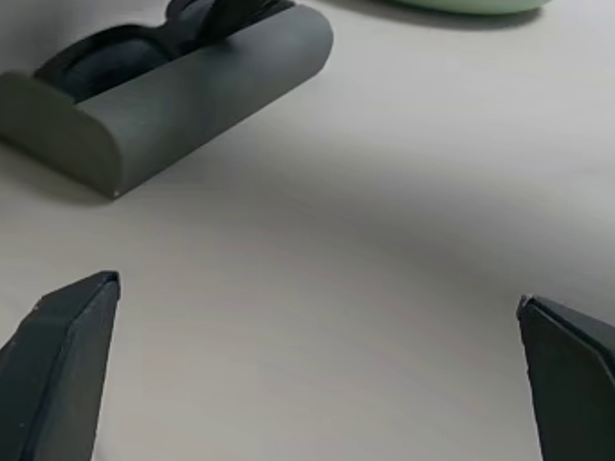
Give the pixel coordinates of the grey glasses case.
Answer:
(170, 110)

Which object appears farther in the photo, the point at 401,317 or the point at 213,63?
the point at 213,63

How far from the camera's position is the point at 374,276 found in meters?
0.23

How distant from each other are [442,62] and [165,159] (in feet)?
0.65

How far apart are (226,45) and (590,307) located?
0.554 feet

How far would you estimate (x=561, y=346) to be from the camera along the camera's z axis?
0.11 m

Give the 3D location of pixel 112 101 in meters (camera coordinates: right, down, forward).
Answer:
(-0.065, -0.043, 0.236)

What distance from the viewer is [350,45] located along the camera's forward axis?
15.38 inches

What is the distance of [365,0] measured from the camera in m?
0.46

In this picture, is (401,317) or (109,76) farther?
(109,76)

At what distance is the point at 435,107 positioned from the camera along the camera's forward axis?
34.3 cm

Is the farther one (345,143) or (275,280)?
(345,143)

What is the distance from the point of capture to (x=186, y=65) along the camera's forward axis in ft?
0.89

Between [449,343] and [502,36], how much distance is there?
0.29 metres

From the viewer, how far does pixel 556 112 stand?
359mm

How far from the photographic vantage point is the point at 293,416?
0.574 feet

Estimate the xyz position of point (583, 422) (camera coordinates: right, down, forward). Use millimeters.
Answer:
(39, 28, 103)

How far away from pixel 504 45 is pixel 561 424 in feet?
1.17
